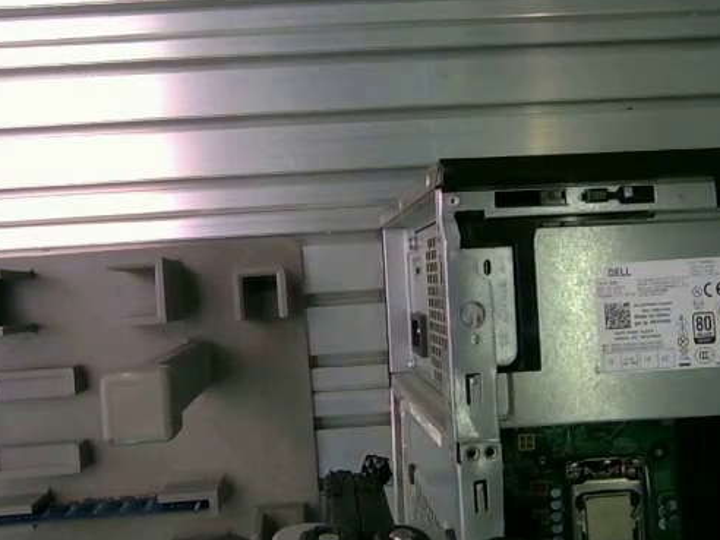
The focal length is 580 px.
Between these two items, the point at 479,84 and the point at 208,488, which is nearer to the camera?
the point at 208,488

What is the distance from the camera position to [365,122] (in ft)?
1.257

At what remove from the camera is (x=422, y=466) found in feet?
0.895

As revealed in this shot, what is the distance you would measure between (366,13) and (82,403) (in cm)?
31.3

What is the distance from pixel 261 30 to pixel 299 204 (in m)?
0.119

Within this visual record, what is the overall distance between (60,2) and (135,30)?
5.3 cm

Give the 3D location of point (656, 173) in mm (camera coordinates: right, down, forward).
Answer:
(109, -36, 222)

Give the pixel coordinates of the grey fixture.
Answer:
(130, 454)

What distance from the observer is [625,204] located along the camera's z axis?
8.72 inches

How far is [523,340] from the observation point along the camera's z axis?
0.215 m

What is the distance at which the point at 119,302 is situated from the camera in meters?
0.358

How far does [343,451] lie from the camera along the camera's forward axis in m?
0.376

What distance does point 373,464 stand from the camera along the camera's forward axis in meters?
0.376

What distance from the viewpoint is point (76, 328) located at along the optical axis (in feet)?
1.164

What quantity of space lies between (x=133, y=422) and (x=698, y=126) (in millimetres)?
398

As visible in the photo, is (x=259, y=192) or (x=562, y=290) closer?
(x=562, y=290)

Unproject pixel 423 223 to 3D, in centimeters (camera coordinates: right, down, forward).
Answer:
(3.3, -2.5, 31.1)

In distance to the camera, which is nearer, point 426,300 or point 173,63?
point 426,300
